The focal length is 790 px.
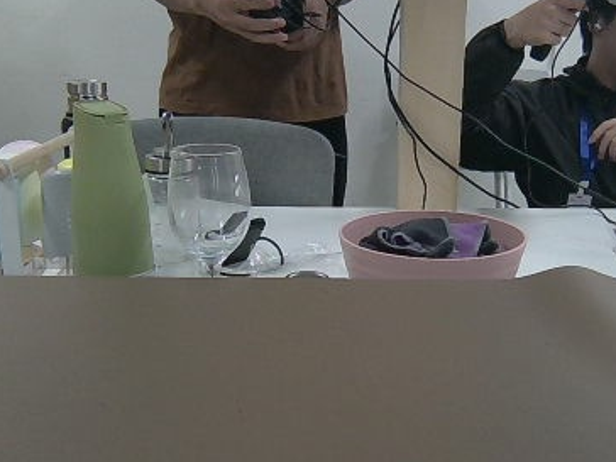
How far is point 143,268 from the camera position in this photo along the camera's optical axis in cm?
73.6

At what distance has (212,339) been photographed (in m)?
0.537

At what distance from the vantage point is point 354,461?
0.384m

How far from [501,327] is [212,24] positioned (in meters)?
1.167

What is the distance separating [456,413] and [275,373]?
0.118 metres

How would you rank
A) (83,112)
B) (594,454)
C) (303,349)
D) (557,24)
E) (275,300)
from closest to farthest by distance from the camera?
(594,454), (303,349), (275,300), (83,112), (557,24)

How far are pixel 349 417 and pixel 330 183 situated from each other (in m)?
0.967

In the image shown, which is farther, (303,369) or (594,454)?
(303,369)

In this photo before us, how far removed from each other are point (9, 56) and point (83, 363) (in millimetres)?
2235

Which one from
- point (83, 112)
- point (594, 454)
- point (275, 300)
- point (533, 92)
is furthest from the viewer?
point (533, 92)

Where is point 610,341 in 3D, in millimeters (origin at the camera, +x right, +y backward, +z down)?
(207, -523, 75)

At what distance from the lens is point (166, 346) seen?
1.734 feet

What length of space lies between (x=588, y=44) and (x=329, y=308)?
1226 mm

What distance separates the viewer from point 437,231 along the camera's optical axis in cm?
82.4

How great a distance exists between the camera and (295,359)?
1.653ft

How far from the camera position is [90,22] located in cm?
248.6

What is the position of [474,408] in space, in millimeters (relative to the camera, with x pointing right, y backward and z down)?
(94, -434, 100)

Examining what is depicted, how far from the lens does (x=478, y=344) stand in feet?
1.706

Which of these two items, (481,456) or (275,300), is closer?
(481,456)

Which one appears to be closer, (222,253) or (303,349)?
(303,349)

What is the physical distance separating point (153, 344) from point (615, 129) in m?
1.170

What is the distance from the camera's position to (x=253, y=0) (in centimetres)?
142.8

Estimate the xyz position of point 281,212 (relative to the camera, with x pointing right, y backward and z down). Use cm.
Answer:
(-4.2, -131.0, -3.0)
